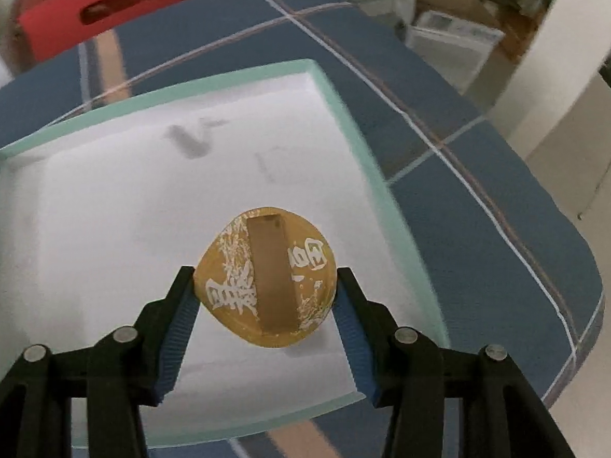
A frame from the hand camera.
From the camera, how far is the round golden pouch, in centimeters?
Answer: 10.8 centimetres
Would you mind estimating how wide the round golden pouch is, in centimeters?
Answer: 4.9 centimetres
